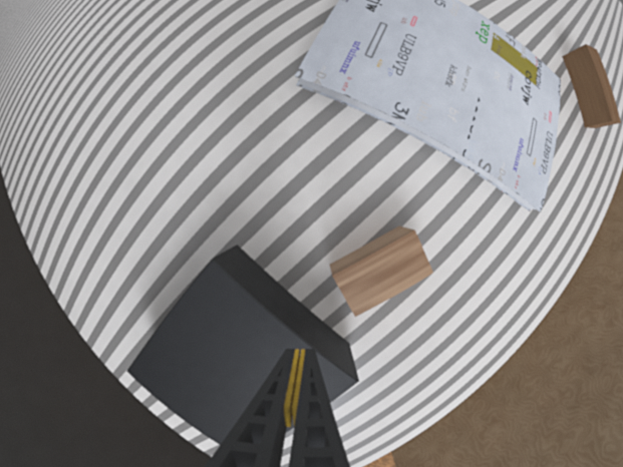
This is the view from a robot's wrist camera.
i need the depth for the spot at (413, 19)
Approximately 134 mm.
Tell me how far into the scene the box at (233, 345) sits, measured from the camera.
Approximately 126 mm.
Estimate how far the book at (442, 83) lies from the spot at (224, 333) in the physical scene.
Approximately 202 mm.
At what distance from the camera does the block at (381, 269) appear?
Approximately 140 mm.
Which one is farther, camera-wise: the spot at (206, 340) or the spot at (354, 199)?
The spot at (354, 199).
